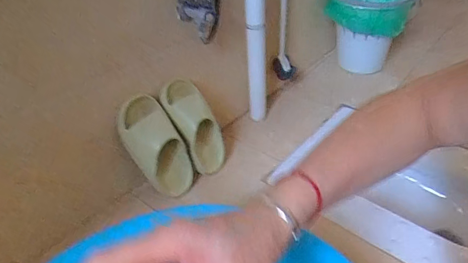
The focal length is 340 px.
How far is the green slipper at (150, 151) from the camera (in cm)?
71.2
